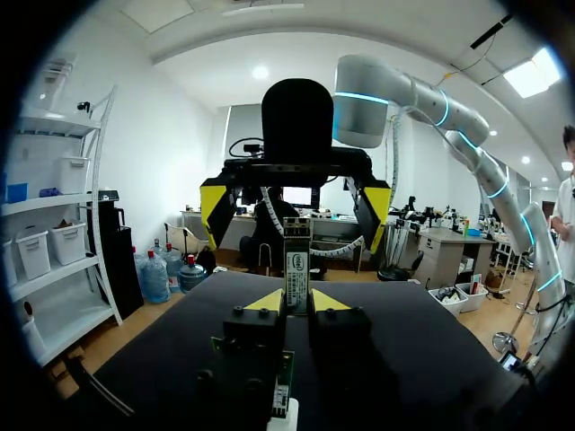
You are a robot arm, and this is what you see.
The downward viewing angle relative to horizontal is 6 deg.
